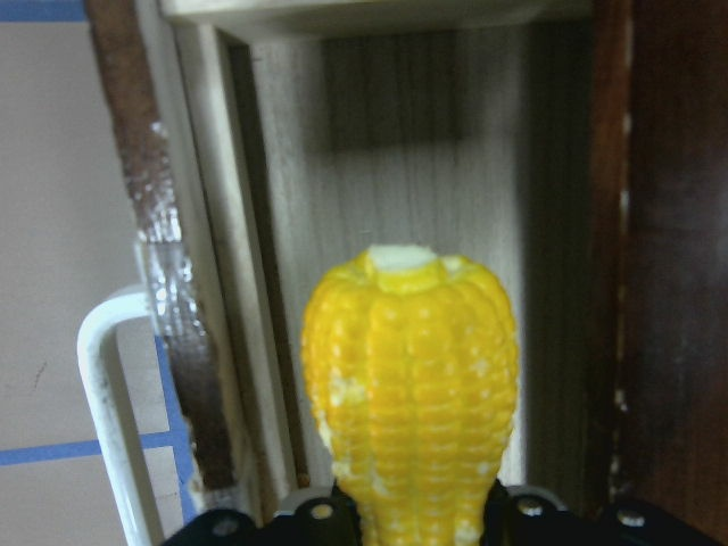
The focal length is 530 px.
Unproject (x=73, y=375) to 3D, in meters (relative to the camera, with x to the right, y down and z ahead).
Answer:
(-0.169, 0.058, 0.304)

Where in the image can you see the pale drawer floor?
(398, 148)

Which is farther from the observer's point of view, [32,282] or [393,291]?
[32,282]

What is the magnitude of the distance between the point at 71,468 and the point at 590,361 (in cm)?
31.6

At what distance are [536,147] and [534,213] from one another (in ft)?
0.07

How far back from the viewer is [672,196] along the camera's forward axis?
10.8cm

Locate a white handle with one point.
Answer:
(99, 398)

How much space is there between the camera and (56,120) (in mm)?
271

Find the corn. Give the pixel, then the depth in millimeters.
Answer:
(410, 387), 102 millimeters

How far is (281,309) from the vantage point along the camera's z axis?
0.17 metres

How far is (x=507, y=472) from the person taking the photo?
199 mm

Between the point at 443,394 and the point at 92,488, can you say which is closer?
the point at 443,394

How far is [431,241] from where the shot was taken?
6.70 inches

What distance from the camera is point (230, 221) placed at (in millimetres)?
130

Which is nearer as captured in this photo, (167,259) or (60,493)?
(167,259)

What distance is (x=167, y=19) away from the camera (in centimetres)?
10.8

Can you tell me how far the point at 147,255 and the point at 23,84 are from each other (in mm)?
221

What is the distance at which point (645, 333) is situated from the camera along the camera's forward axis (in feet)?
0.38

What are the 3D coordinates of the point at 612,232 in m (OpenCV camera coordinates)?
(0.053, -0.009, 0.113)

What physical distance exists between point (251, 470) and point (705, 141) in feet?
0.44
